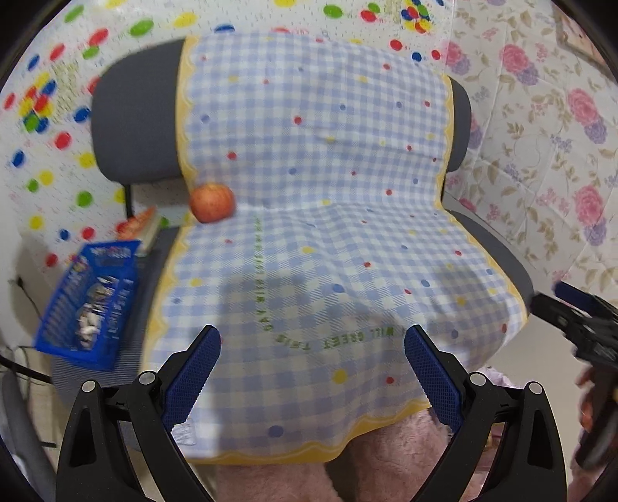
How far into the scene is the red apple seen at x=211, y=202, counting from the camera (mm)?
367 mm, roughly.
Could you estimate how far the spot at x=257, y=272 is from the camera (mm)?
I'd say 298 mm.
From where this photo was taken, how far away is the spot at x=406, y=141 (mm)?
435 mm.
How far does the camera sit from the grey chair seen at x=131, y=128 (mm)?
I'd estimate 273 mm.
